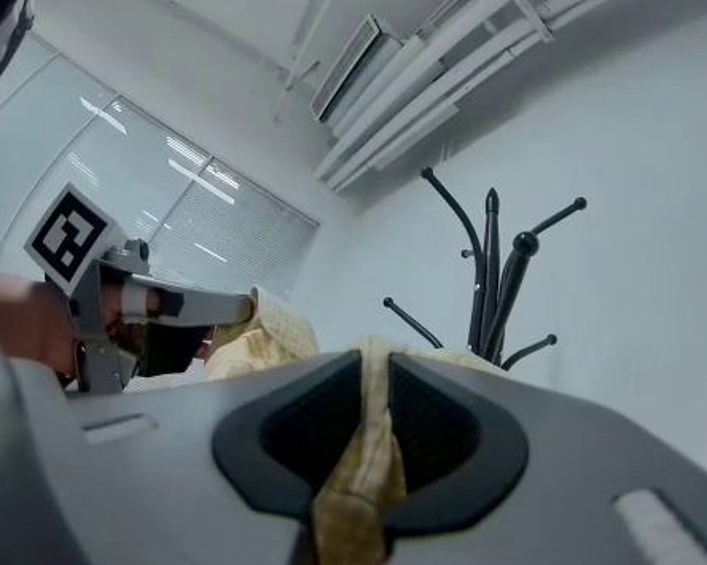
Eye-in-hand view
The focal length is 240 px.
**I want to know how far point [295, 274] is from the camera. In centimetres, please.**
About 186.5 cm.

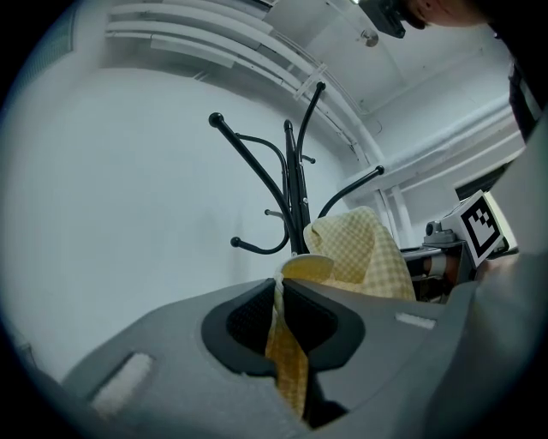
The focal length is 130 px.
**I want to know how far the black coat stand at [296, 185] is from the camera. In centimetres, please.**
About 26.2 cm.

